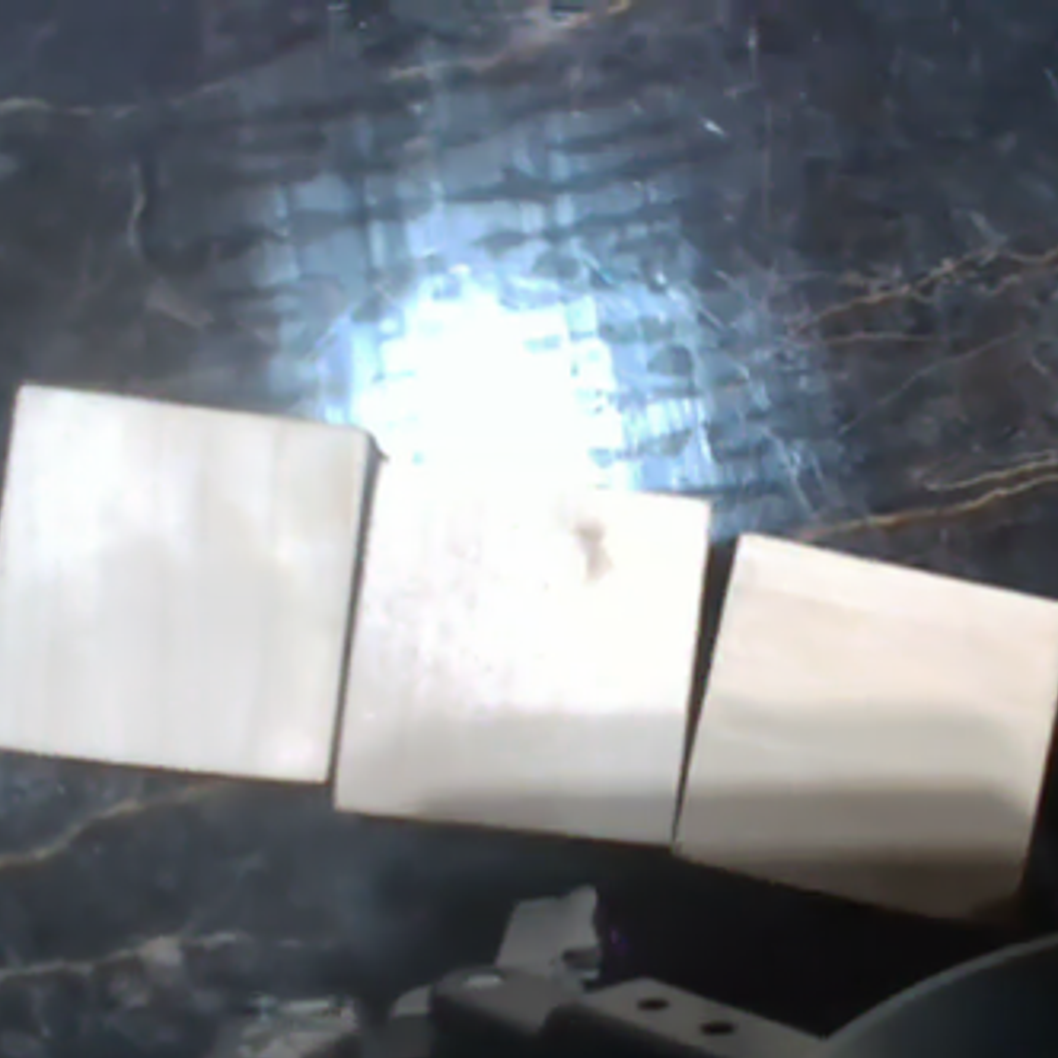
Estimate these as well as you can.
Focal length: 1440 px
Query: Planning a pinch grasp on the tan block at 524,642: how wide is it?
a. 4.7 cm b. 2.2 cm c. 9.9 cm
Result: a
